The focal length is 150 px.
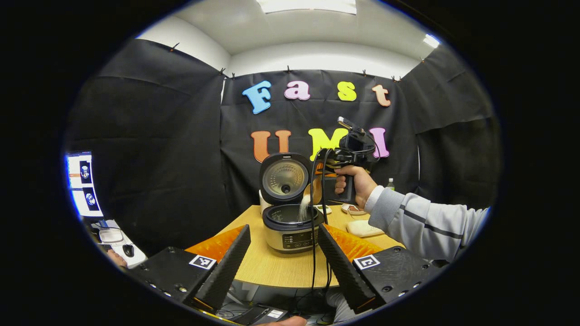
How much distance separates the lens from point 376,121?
1.03 metres

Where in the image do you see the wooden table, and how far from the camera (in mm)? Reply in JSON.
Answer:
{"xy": [272, 269], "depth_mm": 335}

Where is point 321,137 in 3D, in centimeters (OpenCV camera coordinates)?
(25.6, -24.6, 109.4)

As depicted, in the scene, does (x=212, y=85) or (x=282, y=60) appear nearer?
(x=212, y=85)

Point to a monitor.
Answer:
(82, 183)

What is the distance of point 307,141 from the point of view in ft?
3.60

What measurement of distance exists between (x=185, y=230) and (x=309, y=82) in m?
1.66

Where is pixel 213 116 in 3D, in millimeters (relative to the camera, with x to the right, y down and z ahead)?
(-609, -453, 990)

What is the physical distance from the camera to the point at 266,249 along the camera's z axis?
18.04 inches

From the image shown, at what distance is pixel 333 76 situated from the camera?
1073mm

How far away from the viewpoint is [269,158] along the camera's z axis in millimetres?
549

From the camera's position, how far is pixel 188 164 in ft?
2.62

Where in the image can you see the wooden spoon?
(307, 192)

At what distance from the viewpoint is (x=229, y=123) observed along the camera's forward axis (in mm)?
1090

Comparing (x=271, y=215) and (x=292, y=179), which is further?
(x=292, y=179)

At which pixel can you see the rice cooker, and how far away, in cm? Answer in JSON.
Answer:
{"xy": [290, 231], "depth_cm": 41.3}

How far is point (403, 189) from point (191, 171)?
1640 millimetres

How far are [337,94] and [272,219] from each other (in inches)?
47.08

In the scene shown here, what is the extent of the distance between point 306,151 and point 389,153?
71.9cm

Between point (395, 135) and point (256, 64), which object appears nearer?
point (395, 135)

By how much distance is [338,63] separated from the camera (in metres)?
1.10
